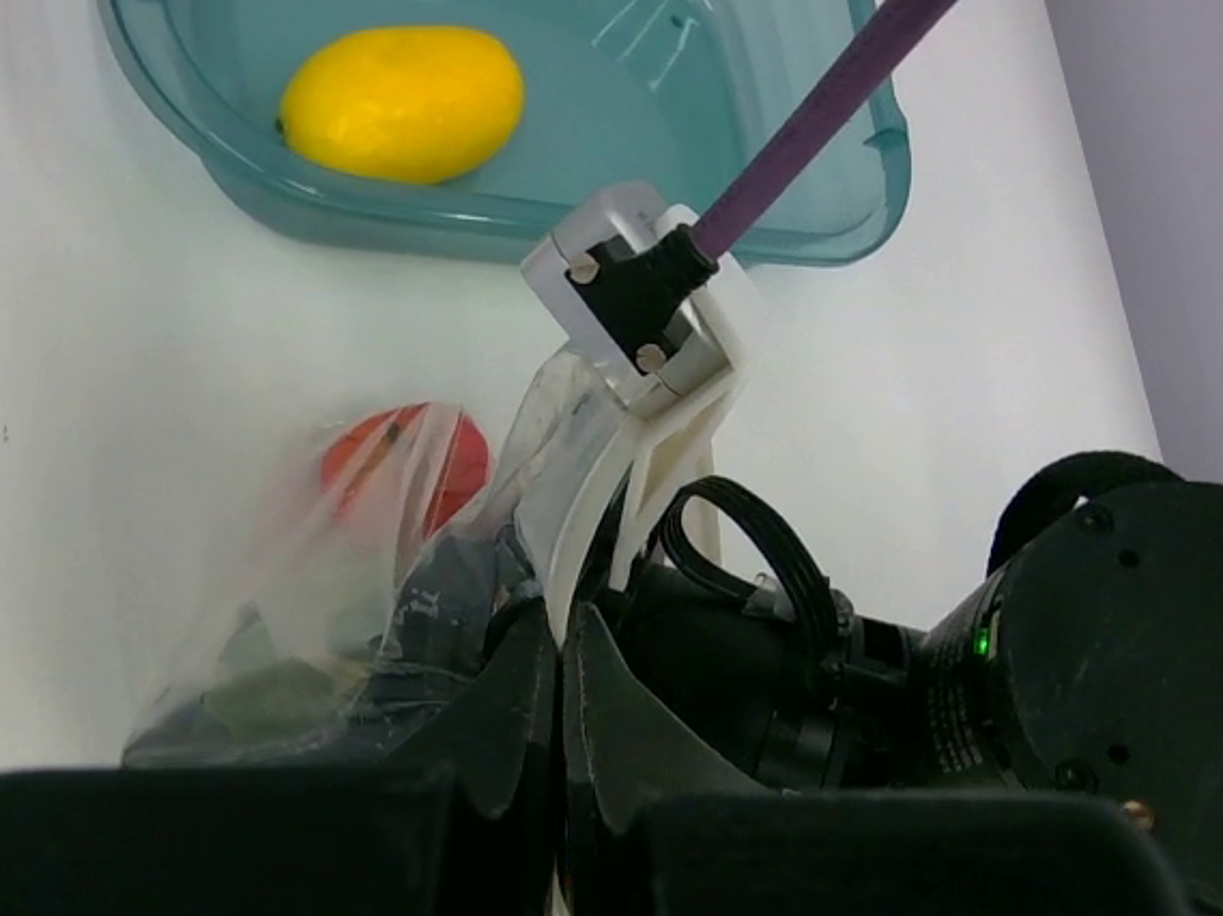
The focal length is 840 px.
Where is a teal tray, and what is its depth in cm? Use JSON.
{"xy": [660, 91], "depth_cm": 47.0}
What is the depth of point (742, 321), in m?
0.15
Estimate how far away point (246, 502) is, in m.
0.33
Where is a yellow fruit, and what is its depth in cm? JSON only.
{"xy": [418, 102], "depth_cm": 33.0}
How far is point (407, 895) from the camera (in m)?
0.03
